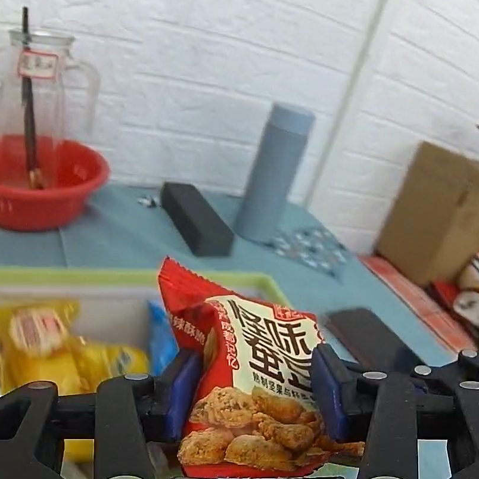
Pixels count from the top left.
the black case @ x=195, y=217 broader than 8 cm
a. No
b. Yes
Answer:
a
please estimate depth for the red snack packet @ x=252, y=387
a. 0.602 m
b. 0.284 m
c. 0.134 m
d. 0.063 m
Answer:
c
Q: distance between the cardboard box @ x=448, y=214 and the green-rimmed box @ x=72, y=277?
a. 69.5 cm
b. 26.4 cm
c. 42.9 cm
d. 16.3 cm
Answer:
a
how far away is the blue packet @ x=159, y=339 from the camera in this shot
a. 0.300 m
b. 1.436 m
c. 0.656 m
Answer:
a
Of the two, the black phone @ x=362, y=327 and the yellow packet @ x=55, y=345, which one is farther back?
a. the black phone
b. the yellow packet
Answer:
a
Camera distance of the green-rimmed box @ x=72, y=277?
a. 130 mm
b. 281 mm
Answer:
b
